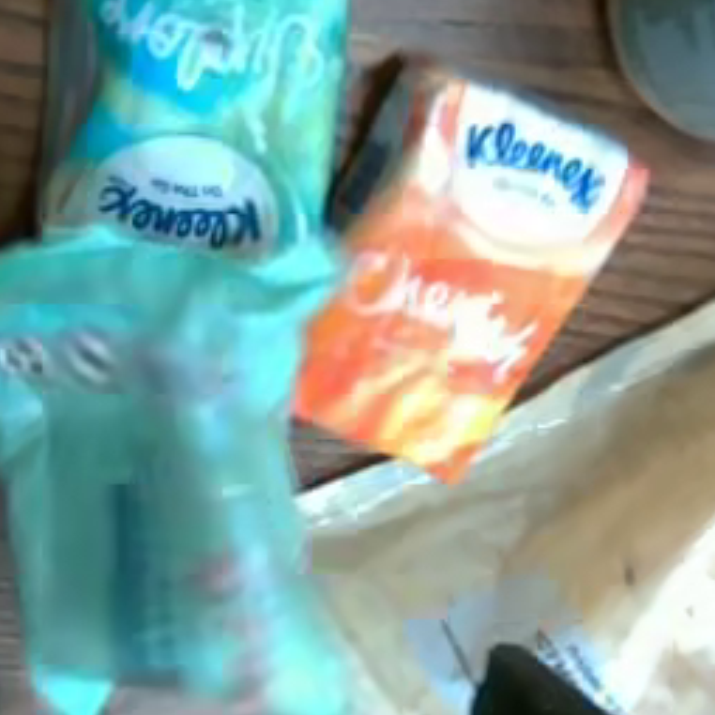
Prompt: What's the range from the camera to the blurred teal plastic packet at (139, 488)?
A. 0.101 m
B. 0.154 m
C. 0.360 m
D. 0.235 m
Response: B.

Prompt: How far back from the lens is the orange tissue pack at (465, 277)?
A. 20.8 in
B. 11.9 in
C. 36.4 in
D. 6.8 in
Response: D.

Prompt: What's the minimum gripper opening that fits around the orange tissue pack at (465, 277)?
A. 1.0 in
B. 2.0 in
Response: B.

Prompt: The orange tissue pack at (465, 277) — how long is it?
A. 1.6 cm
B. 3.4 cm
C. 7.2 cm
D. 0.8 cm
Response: C.

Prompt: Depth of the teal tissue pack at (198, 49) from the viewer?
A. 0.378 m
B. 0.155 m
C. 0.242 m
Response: B.

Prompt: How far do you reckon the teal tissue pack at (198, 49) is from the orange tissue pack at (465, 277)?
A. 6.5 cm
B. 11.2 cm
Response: A.

